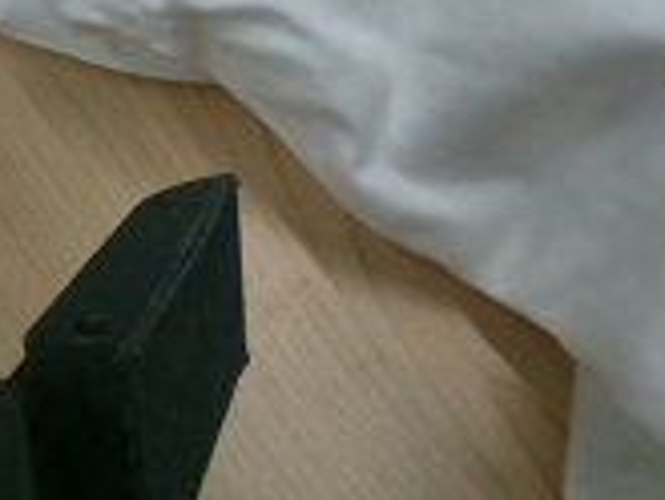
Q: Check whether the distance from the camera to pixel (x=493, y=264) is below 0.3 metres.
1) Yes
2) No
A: 1
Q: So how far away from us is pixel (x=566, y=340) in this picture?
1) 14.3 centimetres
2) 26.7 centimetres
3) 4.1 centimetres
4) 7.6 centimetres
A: 1
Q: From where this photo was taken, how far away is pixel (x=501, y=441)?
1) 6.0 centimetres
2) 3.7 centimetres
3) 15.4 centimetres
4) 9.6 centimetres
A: 3
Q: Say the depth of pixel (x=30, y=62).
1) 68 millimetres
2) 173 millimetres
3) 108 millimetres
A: 2
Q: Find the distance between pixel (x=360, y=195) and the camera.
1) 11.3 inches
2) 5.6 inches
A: 2
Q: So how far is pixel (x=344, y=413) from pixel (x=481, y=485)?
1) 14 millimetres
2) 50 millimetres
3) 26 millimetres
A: 3
